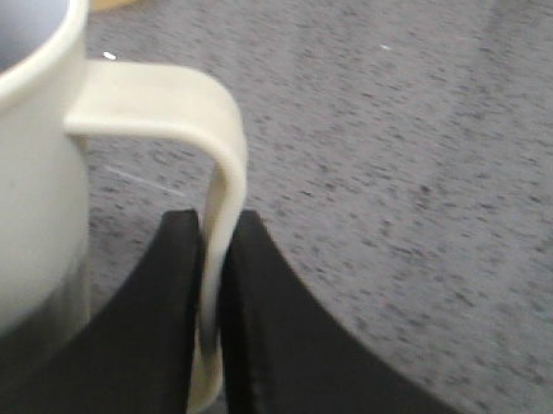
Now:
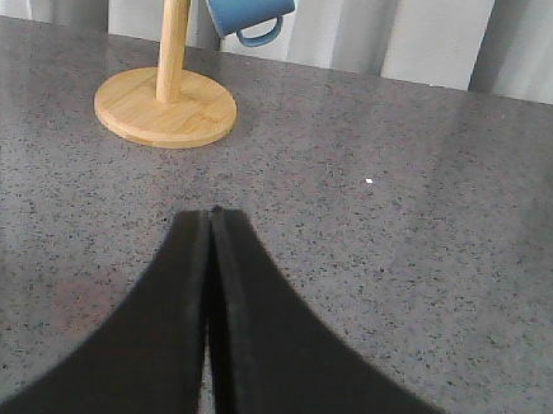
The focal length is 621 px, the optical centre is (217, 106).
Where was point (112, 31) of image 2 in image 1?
out of view
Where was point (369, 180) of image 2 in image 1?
[385, 47]
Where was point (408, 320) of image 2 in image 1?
[494, 287]
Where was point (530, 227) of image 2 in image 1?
out of view
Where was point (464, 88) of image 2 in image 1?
out of view
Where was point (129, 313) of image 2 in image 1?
on the gripper
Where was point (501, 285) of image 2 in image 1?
out of view
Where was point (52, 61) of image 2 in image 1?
out of view
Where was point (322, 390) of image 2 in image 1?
on the gripper
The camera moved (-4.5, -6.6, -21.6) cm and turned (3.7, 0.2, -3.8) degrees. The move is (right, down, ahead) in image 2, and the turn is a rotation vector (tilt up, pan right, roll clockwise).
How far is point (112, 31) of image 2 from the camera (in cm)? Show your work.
Match in image 1: out of view, so can't triangulate
Estimated depth ~ 72.7 cm
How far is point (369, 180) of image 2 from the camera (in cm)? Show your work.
Match in image 1: (385, 47)
Lens distortion: small
With the camera's turn undone = (385, 47) rotated by (-3.7, -0.2, 3.8) degrees = (384, 98)
Parallax in y = 98 - 180 = -82 px
Pixels from centre = 98 - 106 = -8 px
Depth = (focal length * move down - pixels from centre * move ahead) / parallax = (621 * (-6.6) - (-8) * (-21.6)) / (-82) = (-4098.6 - 172.8) / (-82) = -4271.4 / (-82) = 52.1 cm
